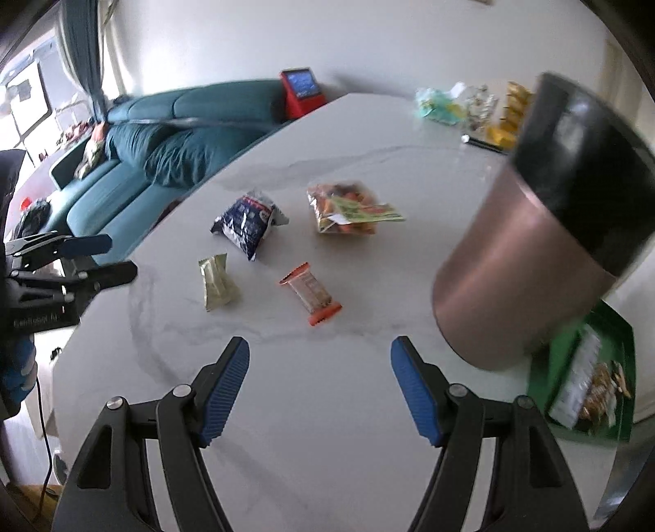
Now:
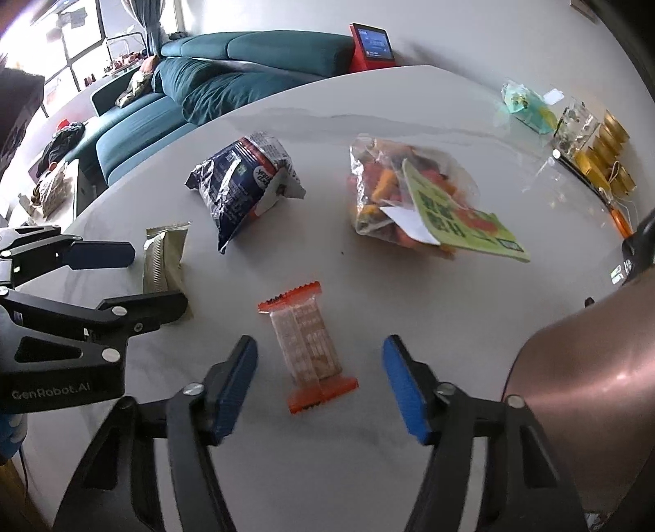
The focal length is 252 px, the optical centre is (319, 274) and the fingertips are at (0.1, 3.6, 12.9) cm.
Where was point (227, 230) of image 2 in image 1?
[252, 248]
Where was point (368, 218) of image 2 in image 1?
[324, 224]
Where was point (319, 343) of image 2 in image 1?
[316, 287]
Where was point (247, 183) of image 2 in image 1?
[257, 221]
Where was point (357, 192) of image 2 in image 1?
[316, 214]
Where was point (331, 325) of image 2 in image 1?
[320, 280]
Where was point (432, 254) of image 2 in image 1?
[362, 233]
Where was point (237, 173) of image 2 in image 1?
[249, 217]
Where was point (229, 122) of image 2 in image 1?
[218, 184]
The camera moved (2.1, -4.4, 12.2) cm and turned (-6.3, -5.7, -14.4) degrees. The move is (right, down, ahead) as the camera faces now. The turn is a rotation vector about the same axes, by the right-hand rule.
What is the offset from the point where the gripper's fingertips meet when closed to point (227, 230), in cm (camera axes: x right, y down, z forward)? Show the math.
Match in image 1: (252, 248)
Lens distortion: small
Corrected for the turn = (252, 248) rotated by (6.3, 5.7, 14.4) degrees = (289, 208)
Disparity in x = 289 - 227 = 62 px
Pixels from centre = 289 - 319 = -30 px
Depth = (focal length * move right - pixels from centre * move ahead) / disparity = (252 * 2.1 - (-30) * 12.2) / 62 = (529.2 - (-366)) / 62 = 895.2 / 62 = 14.4 cm
Right of the camera ≈ -5.6 cm
Down from the camera ≈ -2.7 cm
From the fingertips = (right, down, depth) - fingertips = (-5.6, -2.7, 14.4) - (0.1, 3.6, 12.9) = (-5.7, -6.3, 1.5) cm
Between the fingers? no
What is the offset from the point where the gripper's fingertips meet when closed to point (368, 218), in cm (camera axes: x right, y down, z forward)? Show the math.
Match in image 1: (324, 224)
Lens distortion: small
Corrected for the turn = (324, 224) rotated by (6.3, 5.7, 14.4) degrees = (366, 200)
Disparity in y = 200 - 218 = -18 px
Pixels from centre = 200 - 274 = -74 px
Depth = (focal length * move down - pixels from centre * move ahead) / disparity = (252 * (-4.4) - (-74) * 12.2) / (-18) = (-1108.8 - (-902.8)) / (-18) = -206 / (-18) = 11.4 cm
Right of the camera = (x - centre x) * depth / focal length = (368 - 319) * 11.4 / 252 = 2.2 cm
Down from the camera = (y - centre y) * depth / focal length = (218 - 274) * 11.4 / 252 = -2.5 cm
From the fingertips = (right, down, depth) - fingertips = (2.2, -2.5, 11.4) - (0.1, 3.6, 12.9) = (2.1, -6.1, -1.5) cm
Between the fingers? no
